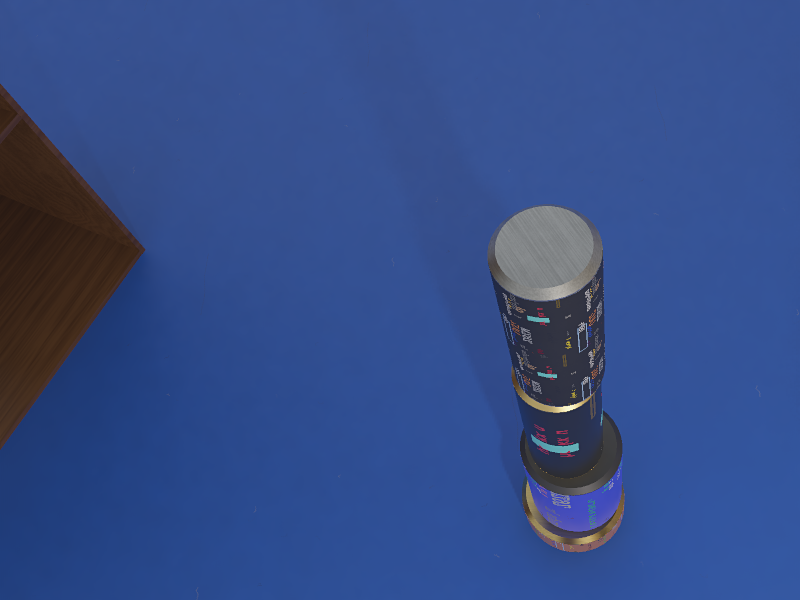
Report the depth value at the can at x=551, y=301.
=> The can at x=551, y=301 sits about 14.9 inches away.
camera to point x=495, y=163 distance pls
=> Its depth is about 37.0 inches.
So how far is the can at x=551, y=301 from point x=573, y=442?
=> I'd say 7.4 inches.
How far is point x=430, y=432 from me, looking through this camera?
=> About 31.5 inches.
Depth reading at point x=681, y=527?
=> It's about 27.9 inches away.
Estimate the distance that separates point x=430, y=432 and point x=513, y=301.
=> Somewhere around 16.8 inches.
